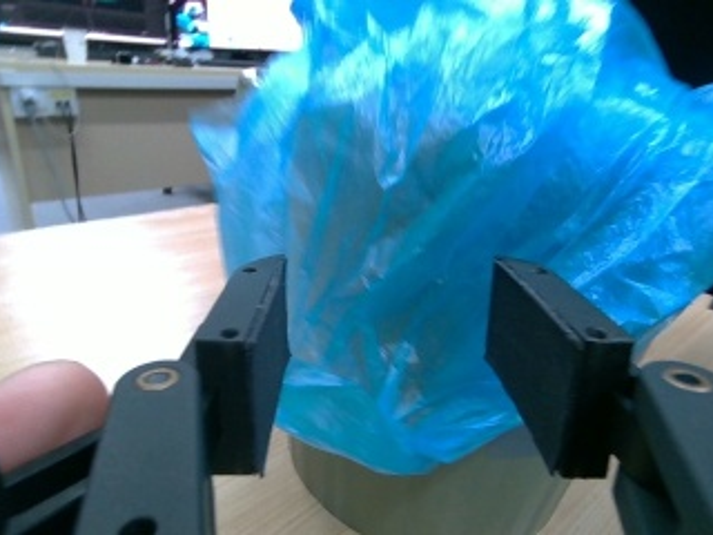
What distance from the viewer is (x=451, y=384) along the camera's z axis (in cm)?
14.5

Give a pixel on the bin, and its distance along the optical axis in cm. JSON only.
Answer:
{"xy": [433, 495], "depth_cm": 19.9}

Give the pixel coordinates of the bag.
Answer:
(455,201)

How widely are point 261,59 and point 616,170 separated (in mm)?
2286

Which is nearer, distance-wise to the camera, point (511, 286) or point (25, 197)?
point (511, 286)

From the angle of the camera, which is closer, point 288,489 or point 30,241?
point 288,489

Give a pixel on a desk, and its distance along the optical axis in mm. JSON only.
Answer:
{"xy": [99, 123], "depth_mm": 1510}

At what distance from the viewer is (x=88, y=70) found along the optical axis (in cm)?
143.8

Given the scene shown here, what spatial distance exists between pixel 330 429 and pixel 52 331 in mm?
296

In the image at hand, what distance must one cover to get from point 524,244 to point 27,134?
168.2cm

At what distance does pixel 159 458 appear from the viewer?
2.01 inches

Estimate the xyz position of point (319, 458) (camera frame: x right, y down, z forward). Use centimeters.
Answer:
(-1.8, 9.1, 22.9)

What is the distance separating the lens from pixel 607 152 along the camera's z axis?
0.13 metres

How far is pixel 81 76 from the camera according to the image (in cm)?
143.2

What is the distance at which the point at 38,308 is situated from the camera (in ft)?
1.24

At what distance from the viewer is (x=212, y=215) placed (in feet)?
1.99

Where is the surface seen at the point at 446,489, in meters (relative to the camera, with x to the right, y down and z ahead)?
(0.036, 0.090, 0.195)

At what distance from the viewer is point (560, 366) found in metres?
0.08

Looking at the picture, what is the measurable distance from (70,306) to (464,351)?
1.187ft

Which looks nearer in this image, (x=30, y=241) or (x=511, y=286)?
(x=511, y=286)
